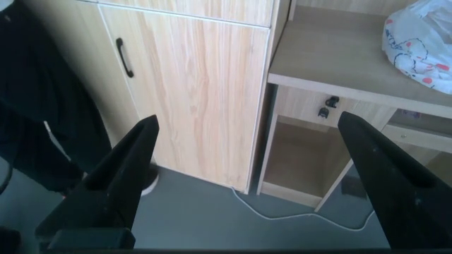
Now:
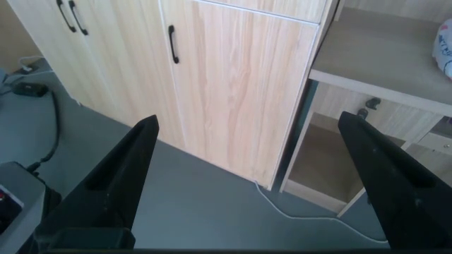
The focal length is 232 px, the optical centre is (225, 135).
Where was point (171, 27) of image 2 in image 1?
[119, 40]
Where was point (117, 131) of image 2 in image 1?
hidden
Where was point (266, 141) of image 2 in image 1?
[235, 147]
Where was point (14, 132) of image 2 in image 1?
out of view
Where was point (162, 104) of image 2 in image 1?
[123, 120]
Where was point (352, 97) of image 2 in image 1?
[311, 97]
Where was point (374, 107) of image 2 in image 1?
[334, 105]
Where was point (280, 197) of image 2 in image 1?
[257, 200]
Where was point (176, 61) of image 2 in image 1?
[131, 75]
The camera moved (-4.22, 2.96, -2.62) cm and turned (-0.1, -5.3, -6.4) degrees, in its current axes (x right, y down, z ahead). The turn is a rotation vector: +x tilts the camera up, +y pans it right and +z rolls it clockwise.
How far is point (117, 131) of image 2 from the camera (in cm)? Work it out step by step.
In image 1: hidden, so can't triangulate
Estimated depth ≈ 134.5 cm
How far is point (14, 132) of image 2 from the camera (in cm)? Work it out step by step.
In image 1: out of view, so can't triangulate
Estimated depth ≈ 134.9 cm
